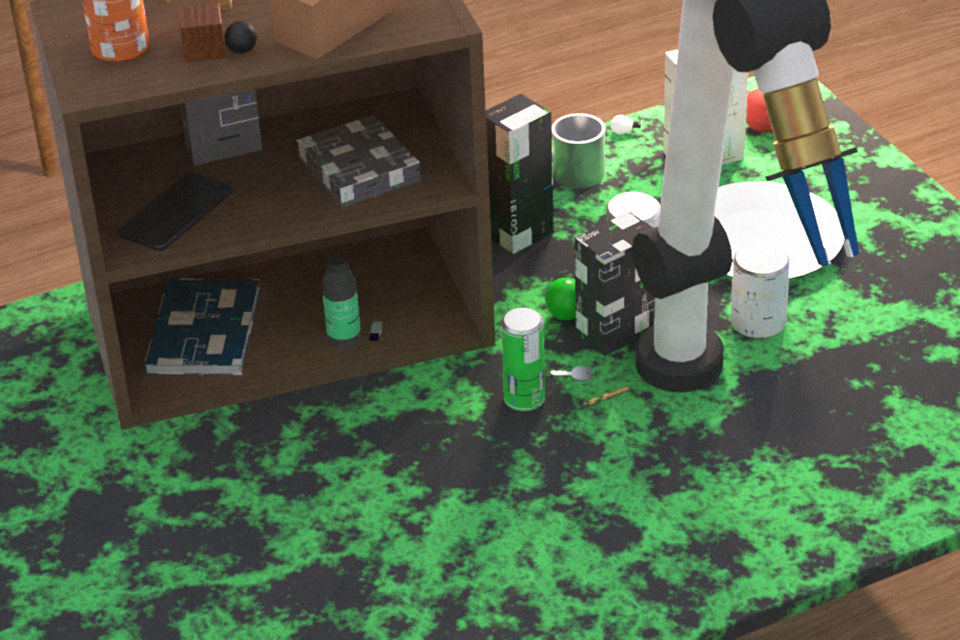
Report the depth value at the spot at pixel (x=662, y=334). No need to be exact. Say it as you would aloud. two hundred seventy-six centimetres
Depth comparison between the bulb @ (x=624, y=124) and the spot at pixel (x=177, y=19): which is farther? the bulb @ (x=624, y=124)
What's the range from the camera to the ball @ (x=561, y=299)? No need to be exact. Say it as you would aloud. two hundred eighty-seven centimetres
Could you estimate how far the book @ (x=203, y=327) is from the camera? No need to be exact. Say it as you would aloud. two hundred eighty-seven centimetres
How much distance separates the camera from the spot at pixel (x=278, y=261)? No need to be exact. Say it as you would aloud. three hundred one centimetres
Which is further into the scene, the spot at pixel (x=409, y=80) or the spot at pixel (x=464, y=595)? the spot at pixel (x=409, y=80)
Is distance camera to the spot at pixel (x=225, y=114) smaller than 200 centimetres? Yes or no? no
